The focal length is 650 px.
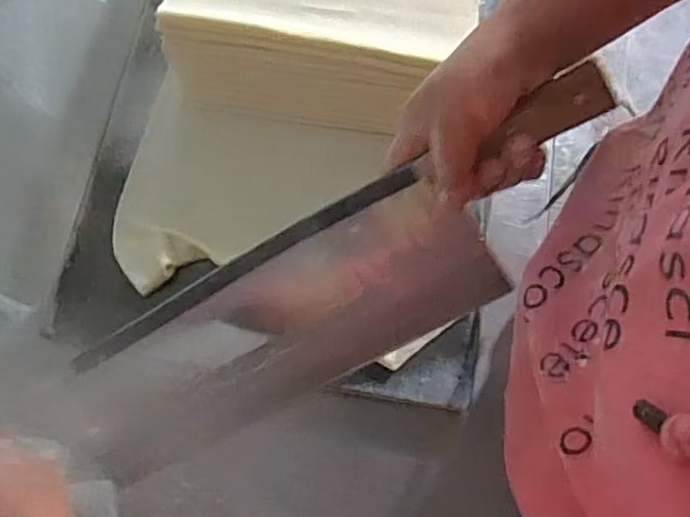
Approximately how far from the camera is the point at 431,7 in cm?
54.7

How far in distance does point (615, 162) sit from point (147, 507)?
43.0cm

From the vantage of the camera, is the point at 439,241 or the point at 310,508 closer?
the point at 439,241

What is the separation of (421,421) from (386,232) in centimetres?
19.9

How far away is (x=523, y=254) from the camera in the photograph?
0.59 m

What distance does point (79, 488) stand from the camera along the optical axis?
0.52 meters

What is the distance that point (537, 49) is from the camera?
36.3 centimetres

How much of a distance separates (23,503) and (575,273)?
0.32 meters

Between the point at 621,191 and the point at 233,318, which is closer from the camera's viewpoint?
the point at 621,191

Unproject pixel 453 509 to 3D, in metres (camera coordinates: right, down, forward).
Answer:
(0.086, 0.200, 0.511)

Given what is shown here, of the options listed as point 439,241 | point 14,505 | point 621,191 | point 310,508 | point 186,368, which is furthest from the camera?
point 310,508

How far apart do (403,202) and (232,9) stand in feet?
0.80

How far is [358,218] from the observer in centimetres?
41.3

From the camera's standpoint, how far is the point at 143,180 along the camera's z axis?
589 millimetres

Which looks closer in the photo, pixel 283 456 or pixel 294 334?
pixel 294 334

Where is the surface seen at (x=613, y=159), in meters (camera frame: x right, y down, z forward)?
(0.167, -0.061, 0.395)

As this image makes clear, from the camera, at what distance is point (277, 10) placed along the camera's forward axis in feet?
1.77

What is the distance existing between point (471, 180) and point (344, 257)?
0.330 ft

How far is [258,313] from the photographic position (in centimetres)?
44.1

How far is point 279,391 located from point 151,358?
9.6cm

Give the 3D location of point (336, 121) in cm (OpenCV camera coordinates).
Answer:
(-0.8, -12.7, 59.8)

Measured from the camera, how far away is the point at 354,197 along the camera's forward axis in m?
0.41

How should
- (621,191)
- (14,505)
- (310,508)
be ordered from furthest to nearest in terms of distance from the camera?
1. (310,508)
2. (621,191)
3. (14,505)
